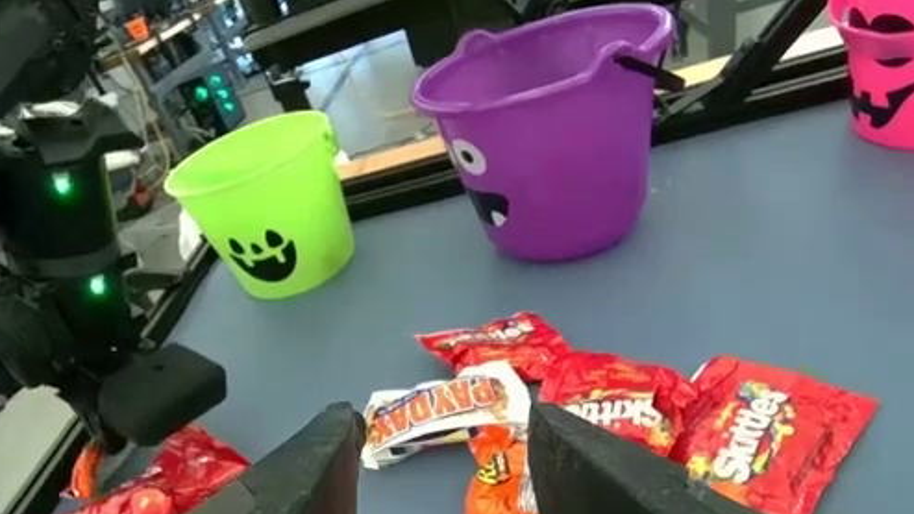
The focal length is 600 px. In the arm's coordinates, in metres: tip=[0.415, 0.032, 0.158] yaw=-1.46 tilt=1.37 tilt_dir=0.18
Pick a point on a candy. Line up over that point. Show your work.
Candy: at (518, 341)
Going straight down, the gripper lands: below the picture
Offset right in the picture ~ 0.024 m
Offset up in the picture ~ 0.220 m
Picture right, in the arm's axes = (cos(yaw), sin(yaw)) = (cos(-1.46), sin(-1.46)) = (0.111, -0.994)
Picture up, in the arm's axes = (-sin(yaw), cos(yaw)) = (0.994, 0.111)
Move = offset right * picture right + offset up * picture up = 0.024 * (0.111, -0.994) + 0.220 * (0.994, 0.111) = (0.221, 0.001) m
New position = tip + move = (0.415, 0.032) + (0.221, 0.001) = (0.636, 0.033) m
Length of the move = sqrt(0.221**2 + 0.001**2) = 0.221 m
Lined up before the move (within 0.02 m)? 0.221 >= 0.02, so no
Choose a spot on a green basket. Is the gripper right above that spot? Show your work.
Green basket: at (256, 183)
Going straight down, the gripper lands: below the picture
Offset right in the picture ~ -0.127 m
Offset up in the picture ~ 0.353 m
Picture right, in the arm's axes = (cos(yaw), sin(yaw)) = (cos(-1.46), sin(-1.46)) = (0.111, -0.994)
Picture up, in the arm's axes = (-sin(yaw), cos(yaw)) = (0.994, 0.111)
Move = offset right * picture right + offset up * picture up = -0.127 * (0.111, -0.994) + 0.353 * (0.994, 0.111) = (0.337, 0.165) m
New position = tip + move = (0.415, 0.032) + (0.337, 0.165) = (0.752, 0.197) m
Length of the move = sqrt(0.337**2 + 0.165**2) = 0.375 m
Lined up (within 0.02 m)? 0.375 >= 0.02, so no
